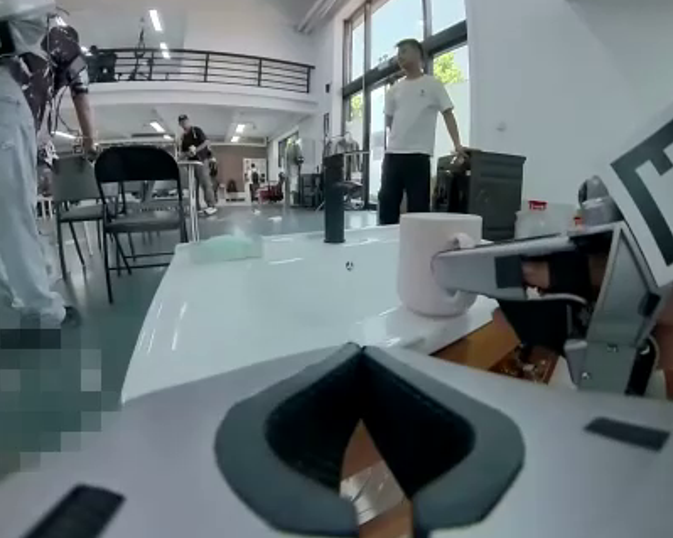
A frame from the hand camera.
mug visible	yep
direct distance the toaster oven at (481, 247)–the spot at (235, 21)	no toaster oven in view
